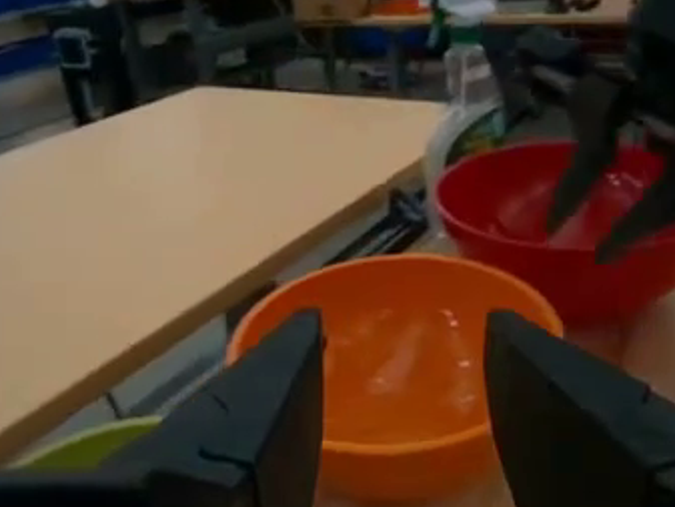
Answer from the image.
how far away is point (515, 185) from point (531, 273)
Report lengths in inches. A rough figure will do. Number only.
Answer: 7
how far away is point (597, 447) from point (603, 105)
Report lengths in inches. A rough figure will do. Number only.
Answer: 12
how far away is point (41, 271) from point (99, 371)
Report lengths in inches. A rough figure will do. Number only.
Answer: 9
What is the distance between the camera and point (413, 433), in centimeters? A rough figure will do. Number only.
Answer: 47
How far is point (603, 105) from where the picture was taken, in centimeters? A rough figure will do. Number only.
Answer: 33
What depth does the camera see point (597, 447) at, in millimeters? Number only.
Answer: 68
